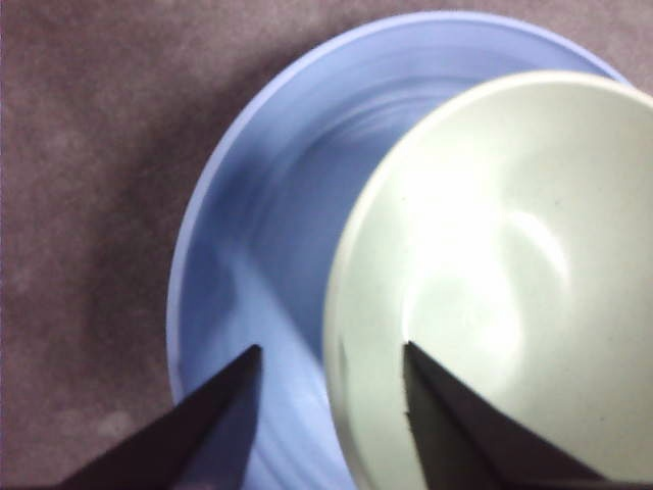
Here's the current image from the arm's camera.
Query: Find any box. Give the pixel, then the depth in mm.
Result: not visible
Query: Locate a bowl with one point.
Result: (490, 287)
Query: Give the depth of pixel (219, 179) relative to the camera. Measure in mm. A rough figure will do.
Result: 135 mm
